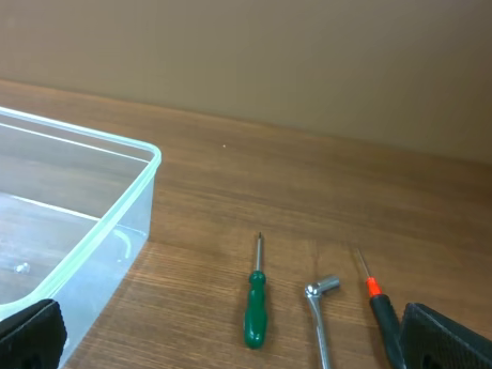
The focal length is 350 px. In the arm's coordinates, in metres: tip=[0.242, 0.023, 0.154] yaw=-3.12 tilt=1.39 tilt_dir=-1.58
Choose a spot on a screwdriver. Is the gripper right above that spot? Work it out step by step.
Screwdriver: pixel (256, 314)
Going straight down, the gripper lands: below the picture
Gap right in the picture ≈ 0.040 m
Gap up in the picture ≈ 0.112 m
Picture right, in the arm's axes = (cos(yaw), sin(yaw)) = (cos(-3.12), sin(-3.12)) = (-1.000, -0.022)
Picture up, in the arm's axes = (-sin(yaw), cos(yaw)) = (0.022, -1.000)
Move = gap right × picture right + gap up × picture up = 0.040 × (-1.000, -0.022) + 0.112 × (0.022, -1.000) = (-0.038, -0.113) m
Goal = tip + move = (0.242, 0.023) + (-0.038, -0.113) = (0.204, -0.090) m
Distance to move = √((-0.038)² + (-0.113)²) = 0.119 m
Lined up (within 0.02 m)? 0.119 ≥ 0.02, so no
